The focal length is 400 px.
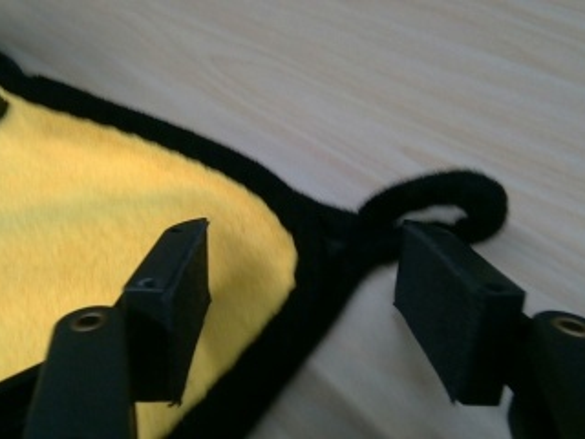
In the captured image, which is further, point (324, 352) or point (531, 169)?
point (531, 169)

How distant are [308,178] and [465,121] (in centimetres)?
5.9

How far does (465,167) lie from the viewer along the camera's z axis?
0.439ft

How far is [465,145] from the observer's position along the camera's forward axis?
5.47 inches

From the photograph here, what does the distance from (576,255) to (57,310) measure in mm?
140

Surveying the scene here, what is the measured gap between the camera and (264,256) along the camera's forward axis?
100 millimetres

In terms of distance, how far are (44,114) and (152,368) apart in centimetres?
13.6

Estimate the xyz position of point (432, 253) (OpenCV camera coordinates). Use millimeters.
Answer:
(27, 7, 80)

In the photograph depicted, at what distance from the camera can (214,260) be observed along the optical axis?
0.099 metres

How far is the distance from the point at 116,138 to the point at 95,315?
3.84 inches

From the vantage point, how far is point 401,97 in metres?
0.154

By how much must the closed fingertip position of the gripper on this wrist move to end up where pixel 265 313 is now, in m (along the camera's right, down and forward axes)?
(-0.007, 0.014, -0.019)

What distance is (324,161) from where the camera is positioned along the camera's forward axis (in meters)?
0.142

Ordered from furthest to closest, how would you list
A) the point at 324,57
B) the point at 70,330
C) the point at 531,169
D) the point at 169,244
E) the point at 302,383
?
the point at 324,57
the point at 531,169
the point at 302,383
the point at 169,244
the point at 70,330

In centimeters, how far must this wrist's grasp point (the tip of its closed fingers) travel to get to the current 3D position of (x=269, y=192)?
1.8

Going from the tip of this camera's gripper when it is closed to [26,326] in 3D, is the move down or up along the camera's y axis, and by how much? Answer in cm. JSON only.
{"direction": "down", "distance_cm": 1.9}

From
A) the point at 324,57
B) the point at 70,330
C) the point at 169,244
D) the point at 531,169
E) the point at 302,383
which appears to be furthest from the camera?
the point at 324,57

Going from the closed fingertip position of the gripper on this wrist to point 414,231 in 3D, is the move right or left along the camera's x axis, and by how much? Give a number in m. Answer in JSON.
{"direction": "right", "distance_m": 0.025}

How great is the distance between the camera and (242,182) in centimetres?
11.9

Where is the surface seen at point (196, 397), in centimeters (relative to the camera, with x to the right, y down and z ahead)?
(-2.1, 3.9, 8.5)

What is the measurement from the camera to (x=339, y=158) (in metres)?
0.142

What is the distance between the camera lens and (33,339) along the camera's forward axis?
0.093m

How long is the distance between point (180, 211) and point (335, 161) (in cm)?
5.9

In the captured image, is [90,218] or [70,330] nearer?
[70,330]

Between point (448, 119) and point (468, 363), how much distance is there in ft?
0.329

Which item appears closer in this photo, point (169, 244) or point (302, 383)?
point (169, 244)

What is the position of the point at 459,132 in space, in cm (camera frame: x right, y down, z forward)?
(5.8, -3.0, 14.2)
